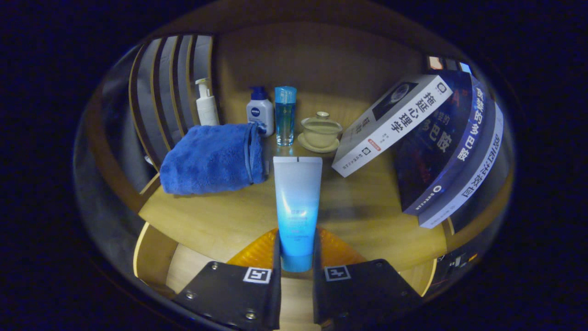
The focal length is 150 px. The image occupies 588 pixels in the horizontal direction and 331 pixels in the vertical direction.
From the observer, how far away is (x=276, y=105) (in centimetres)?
25.4

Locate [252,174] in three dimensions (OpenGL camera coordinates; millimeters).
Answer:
(-64, -3, -203)

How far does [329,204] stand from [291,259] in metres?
0.110

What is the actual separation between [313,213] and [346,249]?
0.041 meters

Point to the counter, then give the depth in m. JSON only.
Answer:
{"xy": [220, 216], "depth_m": 0.173}

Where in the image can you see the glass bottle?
(285, 115)

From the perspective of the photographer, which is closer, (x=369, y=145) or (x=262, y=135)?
(x=369, y=145)

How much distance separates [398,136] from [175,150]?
332 millimetres

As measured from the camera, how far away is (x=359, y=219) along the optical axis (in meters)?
0.185

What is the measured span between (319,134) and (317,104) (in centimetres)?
11.6

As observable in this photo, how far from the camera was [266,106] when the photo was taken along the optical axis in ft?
0.931

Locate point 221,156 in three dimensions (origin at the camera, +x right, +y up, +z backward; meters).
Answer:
(-0.101, 0.023, -0.179)

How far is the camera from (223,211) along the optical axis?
179 millimetres

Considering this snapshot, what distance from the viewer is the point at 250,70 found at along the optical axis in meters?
0.262

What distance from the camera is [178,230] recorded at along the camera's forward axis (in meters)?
0.141

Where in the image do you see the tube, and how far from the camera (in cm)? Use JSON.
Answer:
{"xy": [297, 206], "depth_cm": 10.8}

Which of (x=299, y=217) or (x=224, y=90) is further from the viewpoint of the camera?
(x=224, y=90)

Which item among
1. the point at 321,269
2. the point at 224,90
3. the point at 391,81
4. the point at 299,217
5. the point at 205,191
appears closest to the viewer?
the point at 321,269

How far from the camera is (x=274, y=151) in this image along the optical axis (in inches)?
11.80

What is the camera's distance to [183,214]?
0.535 feet
